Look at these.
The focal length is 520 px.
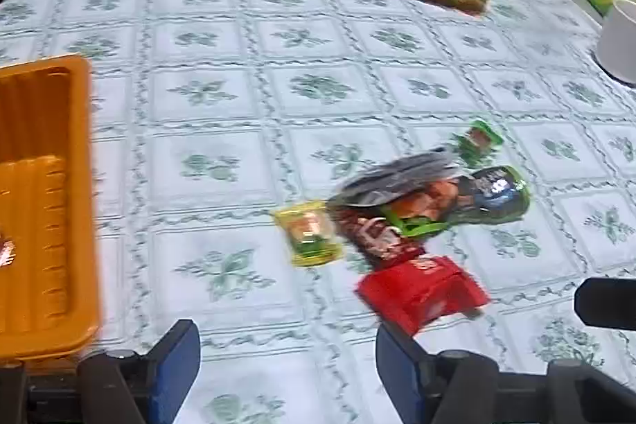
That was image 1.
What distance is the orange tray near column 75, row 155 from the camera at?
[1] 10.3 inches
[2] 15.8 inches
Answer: [1] 10.3 inches
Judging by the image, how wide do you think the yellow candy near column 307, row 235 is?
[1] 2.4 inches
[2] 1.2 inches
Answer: [2] 1.2 inches
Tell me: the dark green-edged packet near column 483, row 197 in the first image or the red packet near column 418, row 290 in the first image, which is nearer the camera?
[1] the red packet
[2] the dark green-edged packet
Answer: [1] the red packet
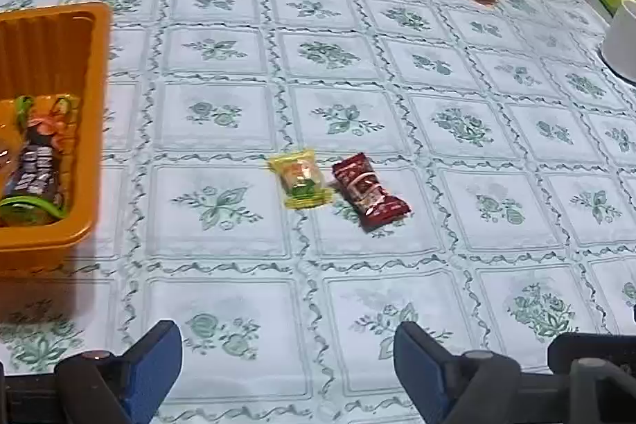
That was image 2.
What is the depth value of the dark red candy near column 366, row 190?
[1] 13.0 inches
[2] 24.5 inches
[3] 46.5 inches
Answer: [1] 13.0 inches
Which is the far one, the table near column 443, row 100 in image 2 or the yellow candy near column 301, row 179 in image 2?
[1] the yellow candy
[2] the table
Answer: [2] the table
